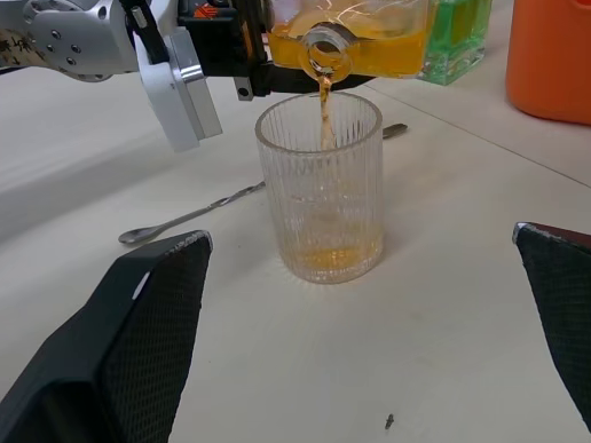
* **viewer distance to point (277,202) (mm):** 245
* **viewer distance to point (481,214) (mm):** 299
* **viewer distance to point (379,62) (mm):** 237
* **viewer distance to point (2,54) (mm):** 266
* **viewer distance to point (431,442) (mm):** 193
